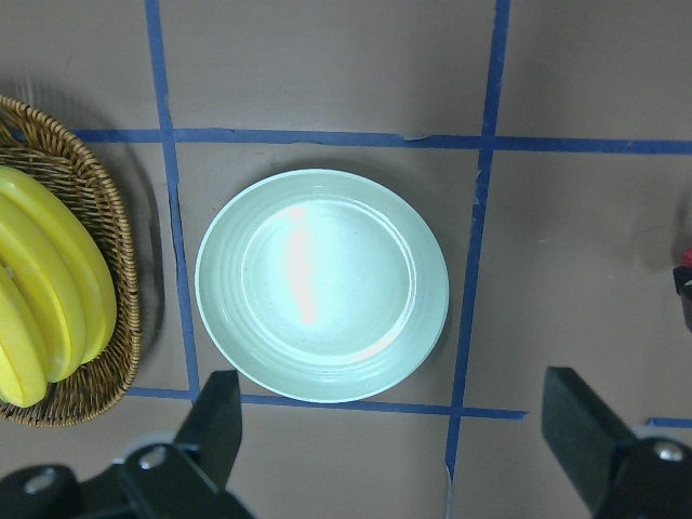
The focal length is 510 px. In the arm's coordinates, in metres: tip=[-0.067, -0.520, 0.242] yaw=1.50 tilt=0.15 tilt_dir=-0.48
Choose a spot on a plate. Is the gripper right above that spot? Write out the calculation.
Plate: pixel (322, 281)
Spot straight below the gripper: (394, 208)
Gap right in the image: about -0.057 m
Gap up in the image: about -0.063 m
Image right, in the arm's axes = (cos(yaw), sin(yaw)) = (cos(1.50), sin(1.50)) = (0.071, 0.997)
Image up, in the arm's axes = (-sin(yaw), cos(yaw)) = (-0.997, 0.071)
Move = gap right * image right + gap up * image up = -0.057 * (0.071, 0.997) + (-0.063) * (-0.997, 0.071) = (0.059, -0.061) m
New position = tip + move = (-0.067, -0.520) + (0.059, -0.061) = (-0.008, -0.581) m
Length of the move = sqrt(0.059^2 + (-0.061)^2) = 0.085 m
Lined up (within 0.02 m)? 0.085 >= 0.02, so no
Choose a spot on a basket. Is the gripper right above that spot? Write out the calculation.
Basket: pixel (37, 145)
Spot straight below the gripper: (394, 208)
Gap right in the image: about -0.268 m
Gap up in the image: about 0.048 m
Image right, in the arm's axes = (cos(yaw), sin(yaw)) = (cos(1.50), sin(1.50)) = (0.071, 0.997)
Image up, in the arm's axes = (-sin(yaw), cos(yaw)) = (-0.997, 0.071)
Move = gap right * image right + gap up * image up = -0.268 * (0.071, 0.997) + 0.048 * (-0.997, 0.071) = (-0.067, -0.264) m
New position = tip + move = (-0.067, -0.520) + (-0.067, -0.264) = (-0.134, -0.784) m
Length of the move = sqrt((-0.067)^2 + (-0.264)^2) = 0.272 m
Lined up (within 0.02 m)? 0.272 >= 0.02, so no
